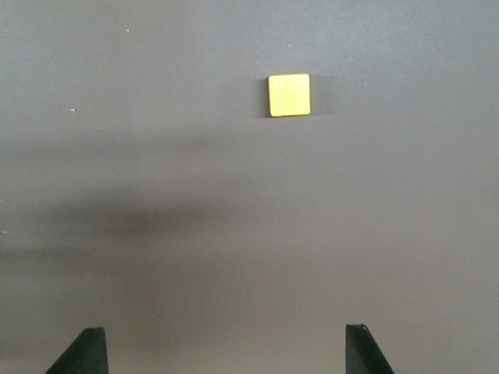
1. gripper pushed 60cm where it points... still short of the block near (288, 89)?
no
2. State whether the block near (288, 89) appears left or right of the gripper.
right
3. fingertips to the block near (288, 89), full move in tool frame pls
5.9cm right, 13.8cm up, 36.4cm forward
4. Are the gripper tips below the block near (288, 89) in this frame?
yes
